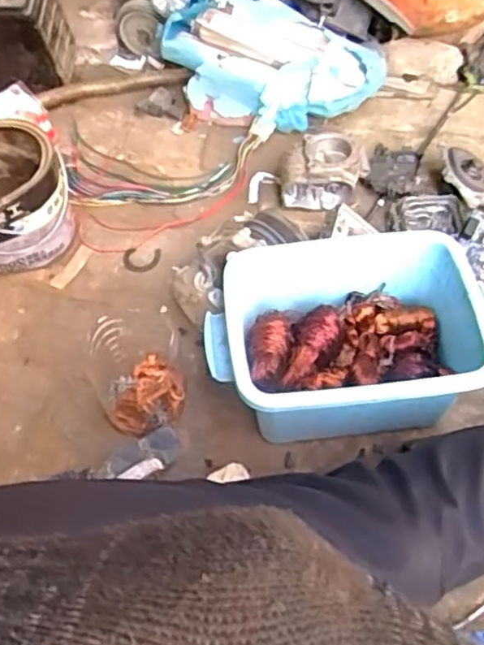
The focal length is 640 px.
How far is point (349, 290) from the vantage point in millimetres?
765

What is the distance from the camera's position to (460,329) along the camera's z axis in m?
0.724

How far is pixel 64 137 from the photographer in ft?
3.503

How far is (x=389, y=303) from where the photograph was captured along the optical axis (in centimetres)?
75.9

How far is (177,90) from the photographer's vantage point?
1.075 meters

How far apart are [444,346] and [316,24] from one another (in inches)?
22.48

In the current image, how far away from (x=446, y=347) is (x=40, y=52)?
0.799 metres

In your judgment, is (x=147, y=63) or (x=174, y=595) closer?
(x=174, y=595)

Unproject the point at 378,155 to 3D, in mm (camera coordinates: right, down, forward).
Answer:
(210, -258, 982)

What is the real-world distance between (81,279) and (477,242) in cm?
55.0

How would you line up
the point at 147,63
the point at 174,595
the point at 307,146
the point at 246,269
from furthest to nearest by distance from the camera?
the point at 147,63, the point at 307,146, the point at 246,269, the point at 174,595

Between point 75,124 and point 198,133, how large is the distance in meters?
0.214

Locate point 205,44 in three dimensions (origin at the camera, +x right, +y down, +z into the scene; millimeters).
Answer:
(-58, -436, 992)

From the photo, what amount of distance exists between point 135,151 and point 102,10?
16.83 inches

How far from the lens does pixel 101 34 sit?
1.247 m

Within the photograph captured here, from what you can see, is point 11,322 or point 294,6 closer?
point 11,322

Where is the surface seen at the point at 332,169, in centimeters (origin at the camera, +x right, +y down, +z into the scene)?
(12.9, -21.8, 90.4)

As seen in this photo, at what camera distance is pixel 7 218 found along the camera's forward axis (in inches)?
32.40

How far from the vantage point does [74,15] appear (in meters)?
1.288

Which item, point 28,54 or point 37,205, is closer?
point 37,205

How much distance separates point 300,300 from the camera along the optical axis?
758 millimetres

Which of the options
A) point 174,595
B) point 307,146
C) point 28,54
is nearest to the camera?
point 174,595

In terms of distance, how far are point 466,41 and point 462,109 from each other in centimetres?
17.4
